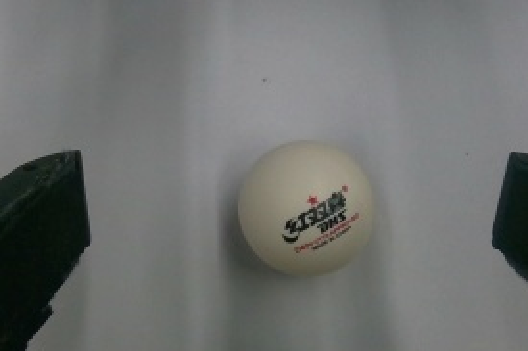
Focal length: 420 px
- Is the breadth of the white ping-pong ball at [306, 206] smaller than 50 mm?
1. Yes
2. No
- 1
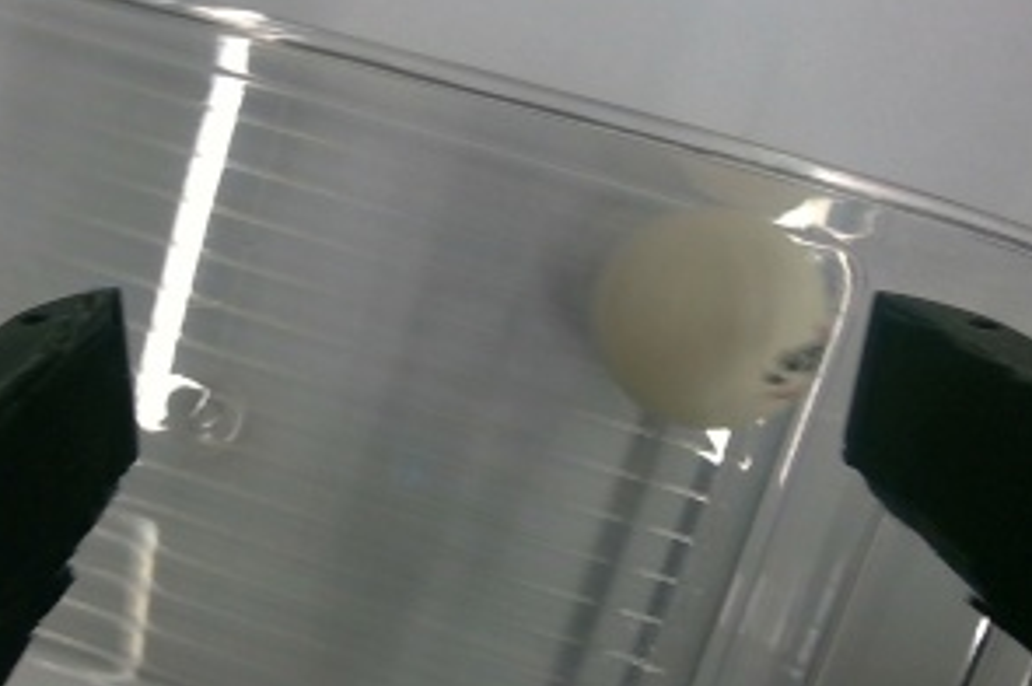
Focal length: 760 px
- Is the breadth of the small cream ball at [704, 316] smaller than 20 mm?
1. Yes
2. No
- 2
